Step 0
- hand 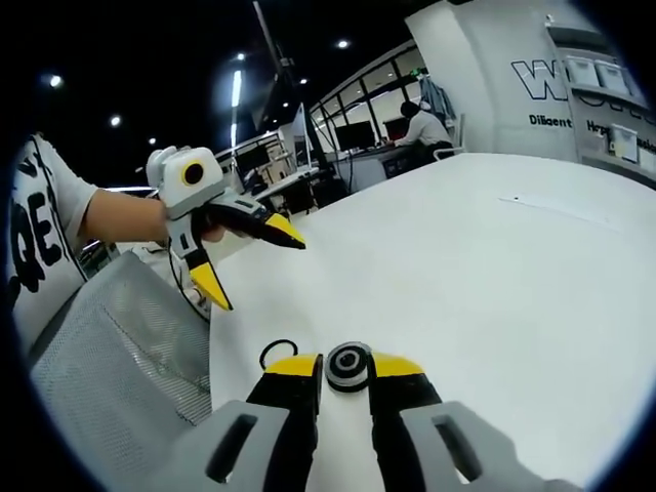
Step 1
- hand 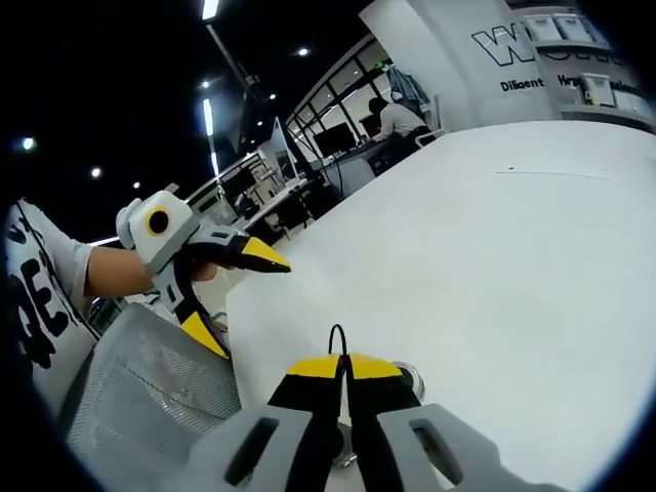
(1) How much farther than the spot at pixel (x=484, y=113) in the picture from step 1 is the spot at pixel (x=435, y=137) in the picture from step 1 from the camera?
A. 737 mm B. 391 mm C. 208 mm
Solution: A. 737 mm
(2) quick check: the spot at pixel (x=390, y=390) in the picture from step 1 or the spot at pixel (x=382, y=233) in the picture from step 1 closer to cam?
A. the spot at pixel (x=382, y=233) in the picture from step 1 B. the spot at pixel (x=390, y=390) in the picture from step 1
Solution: B. the spot at pixel (x=390, y=390) in the picture from step 1
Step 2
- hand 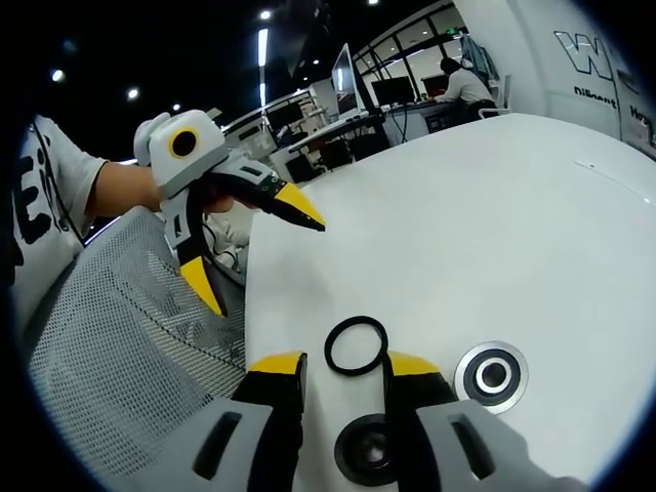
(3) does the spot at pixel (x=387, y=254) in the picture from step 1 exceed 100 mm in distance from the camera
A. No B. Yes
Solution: B. Yes
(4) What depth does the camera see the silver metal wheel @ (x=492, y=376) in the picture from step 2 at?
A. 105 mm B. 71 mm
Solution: B. 71 mm
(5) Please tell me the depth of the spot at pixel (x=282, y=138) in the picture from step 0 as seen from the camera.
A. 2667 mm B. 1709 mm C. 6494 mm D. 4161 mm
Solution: D. 4161 mm
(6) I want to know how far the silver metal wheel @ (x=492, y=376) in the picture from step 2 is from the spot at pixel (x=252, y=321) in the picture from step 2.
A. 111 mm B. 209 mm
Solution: B. 209 mm
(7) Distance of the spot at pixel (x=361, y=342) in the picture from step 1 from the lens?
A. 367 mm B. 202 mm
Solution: B. 202 mm
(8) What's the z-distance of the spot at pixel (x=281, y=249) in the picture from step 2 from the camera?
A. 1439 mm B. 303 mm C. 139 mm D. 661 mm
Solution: B. 303 mm
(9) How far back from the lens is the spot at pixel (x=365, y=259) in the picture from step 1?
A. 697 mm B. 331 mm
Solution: B. 331 mm
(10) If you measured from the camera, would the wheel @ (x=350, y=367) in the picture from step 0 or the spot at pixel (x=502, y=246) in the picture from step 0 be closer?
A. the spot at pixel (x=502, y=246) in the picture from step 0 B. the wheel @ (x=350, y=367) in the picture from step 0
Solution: B. the wheel @ (x=350, y=367) in the picture from step 0
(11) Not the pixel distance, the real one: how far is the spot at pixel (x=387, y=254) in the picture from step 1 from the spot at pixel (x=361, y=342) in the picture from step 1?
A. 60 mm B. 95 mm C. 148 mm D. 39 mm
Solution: C. 148 mm
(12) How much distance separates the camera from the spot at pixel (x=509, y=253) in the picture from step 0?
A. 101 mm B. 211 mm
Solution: B. 211 mm
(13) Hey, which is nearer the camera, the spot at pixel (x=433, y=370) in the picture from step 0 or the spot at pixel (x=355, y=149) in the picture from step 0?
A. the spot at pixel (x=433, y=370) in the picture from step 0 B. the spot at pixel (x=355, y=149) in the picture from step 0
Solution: A. the spot at pixel (x=433, y=370) in the picture from step 0
